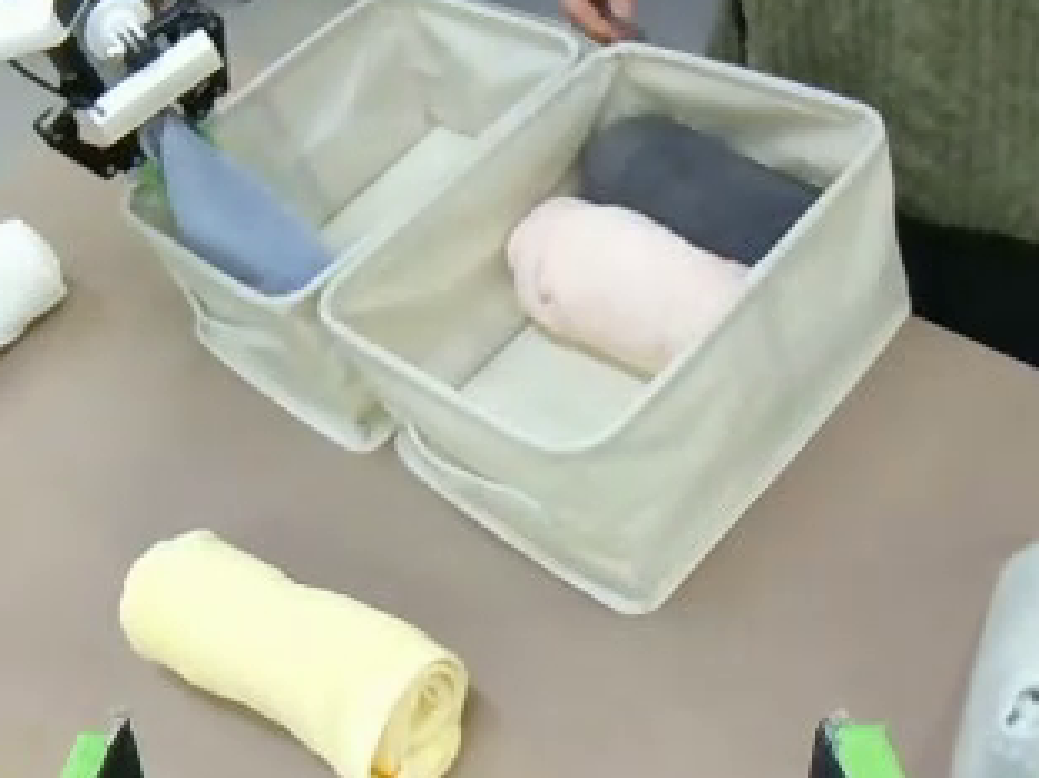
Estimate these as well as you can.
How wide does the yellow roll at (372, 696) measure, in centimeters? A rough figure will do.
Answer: 7
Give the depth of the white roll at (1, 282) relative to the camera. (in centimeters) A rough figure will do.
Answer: 95
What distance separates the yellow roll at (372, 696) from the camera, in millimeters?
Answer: 574
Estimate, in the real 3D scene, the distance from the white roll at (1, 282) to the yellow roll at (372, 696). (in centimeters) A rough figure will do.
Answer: 56
